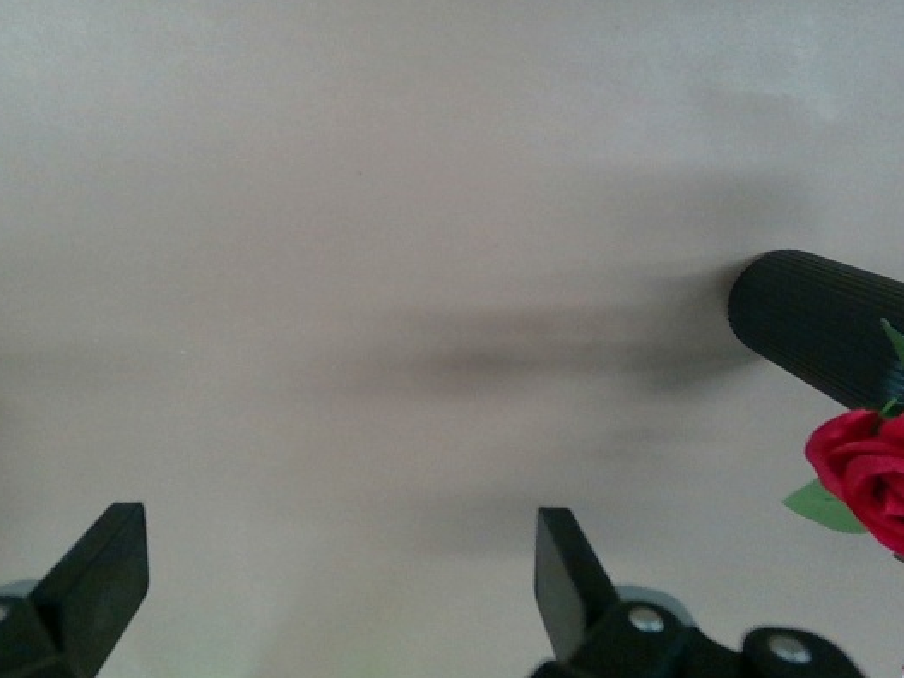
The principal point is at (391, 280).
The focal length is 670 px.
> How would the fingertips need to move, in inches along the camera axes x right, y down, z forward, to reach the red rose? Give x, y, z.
7.4, 0.3, 2.9
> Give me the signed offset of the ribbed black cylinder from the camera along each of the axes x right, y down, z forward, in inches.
11.7, 1.2, 17.7
